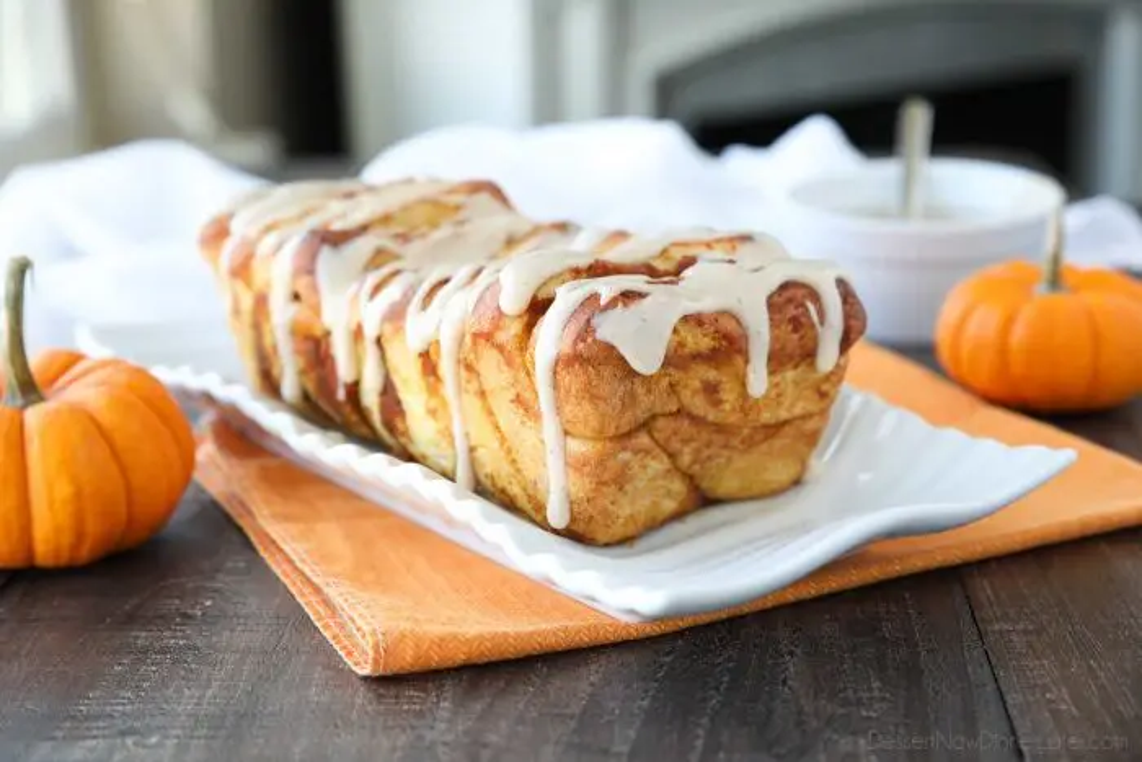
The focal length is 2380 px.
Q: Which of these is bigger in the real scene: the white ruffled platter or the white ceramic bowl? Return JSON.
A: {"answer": "white ruffled platter"}
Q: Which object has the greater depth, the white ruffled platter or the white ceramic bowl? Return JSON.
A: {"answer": "white ceramic bowl"}
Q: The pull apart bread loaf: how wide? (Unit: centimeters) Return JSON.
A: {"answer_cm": 10.2}
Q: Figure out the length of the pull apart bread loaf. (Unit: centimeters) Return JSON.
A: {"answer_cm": 22.7}
